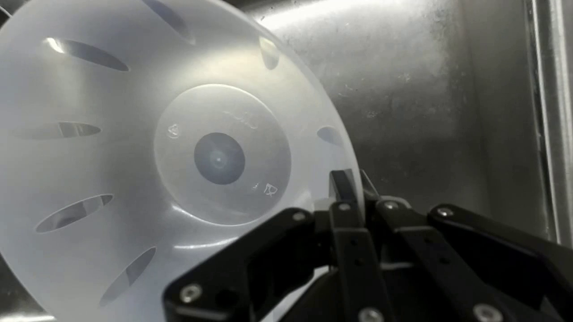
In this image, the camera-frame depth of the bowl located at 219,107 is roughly 22.4 cm.
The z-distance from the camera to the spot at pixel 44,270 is 19.0 cm.
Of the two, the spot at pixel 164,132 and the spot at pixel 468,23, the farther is the spot at pixel 468,23.
